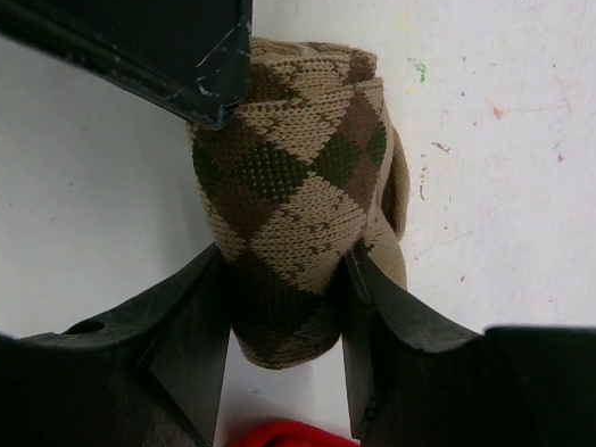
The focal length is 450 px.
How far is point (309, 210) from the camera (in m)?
0.108
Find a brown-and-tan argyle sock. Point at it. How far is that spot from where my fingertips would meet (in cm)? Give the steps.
Where the fingertips would meet: at (286, 247), depth ≈ 14.9 cm
Brown-and-tan argyle sock: at (305, 178), depth ≈ 10.5 cm
Ahead = object depth − fingertip depth = 10.5 − 14.9 = -4.4 cm
Right of the fingertips ≈ 0.6 cm
Down from the fingertips ≈ -2.2 cm
Total distance = √(ahead² + right² + down²) = √((-4.4)² + 0.6² + (-2.2)²) = 5.0 cm
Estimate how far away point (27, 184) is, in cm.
13.8
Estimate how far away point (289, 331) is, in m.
0.121
